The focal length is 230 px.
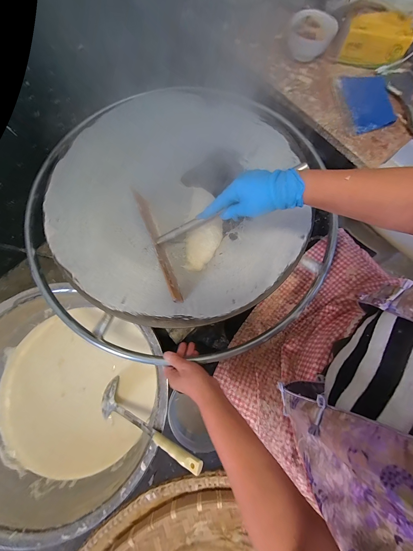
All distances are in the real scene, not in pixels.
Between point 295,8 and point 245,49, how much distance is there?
0.270 meters

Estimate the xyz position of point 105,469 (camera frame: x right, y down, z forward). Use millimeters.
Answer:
(-264, 509, 595)

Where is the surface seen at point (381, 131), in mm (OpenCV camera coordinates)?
(430, -353, 557)

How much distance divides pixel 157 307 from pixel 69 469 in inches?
21.77

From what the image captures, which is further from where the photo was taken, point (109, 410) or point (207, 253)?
point (109, 410)

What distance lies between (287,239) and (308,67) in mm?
526

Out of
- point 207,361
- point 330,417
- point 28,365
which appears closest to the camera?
point 330,417

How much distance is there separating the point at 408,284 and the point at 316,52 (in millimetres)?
697

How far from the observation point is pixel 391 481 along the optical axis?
16.4cm

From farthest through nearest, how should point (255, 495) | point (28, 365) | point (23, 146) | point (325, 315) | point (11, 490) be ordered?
point (23, 146) > point (28, 365) > point (11, 490) > point (325, 315) > point (255, 495)

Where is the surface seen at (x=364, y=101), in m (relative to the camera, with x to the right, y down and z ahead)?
(0.398, -0.438, 0.572)

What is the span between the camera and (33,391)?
664 mm

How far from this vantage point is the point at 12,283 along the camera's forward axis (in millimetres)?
1027

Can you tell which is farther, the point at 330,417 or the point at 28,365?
the point at 28,365

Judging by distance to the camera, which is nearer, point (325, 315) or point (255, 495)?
point (255, 495)

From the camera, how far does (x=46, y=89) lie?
27.92 inches

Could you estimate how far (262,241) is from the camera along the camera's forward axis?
1.533 feet

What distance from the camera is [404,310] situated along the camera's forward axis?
9.18 inches

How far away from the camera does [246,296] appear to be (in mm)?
436

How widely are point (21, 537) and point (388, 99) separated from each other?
4.261 ft

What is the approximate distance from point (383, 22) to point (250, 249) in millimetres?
659

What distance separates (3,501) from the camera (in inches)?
20.51

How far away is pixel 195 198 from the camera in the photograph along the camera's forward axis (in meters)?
0.492
